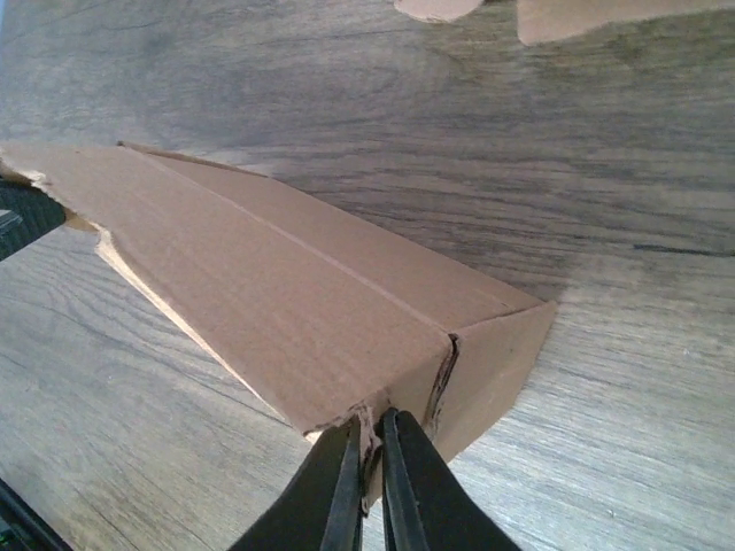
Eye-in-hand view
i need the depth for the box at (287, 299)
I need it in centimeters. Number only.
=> 11.1
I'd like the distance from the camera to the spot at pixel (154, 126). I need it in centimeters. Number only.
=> 34.7
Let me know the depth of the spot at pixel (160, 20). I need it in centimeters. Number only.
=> 35.3
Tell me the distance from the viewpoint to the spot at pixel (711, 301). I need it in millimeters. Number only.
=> 156
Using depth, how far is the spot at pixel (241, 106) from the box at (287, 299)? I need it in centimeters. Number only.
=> 22.7
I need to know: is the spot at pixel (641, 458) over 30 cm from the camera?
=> No
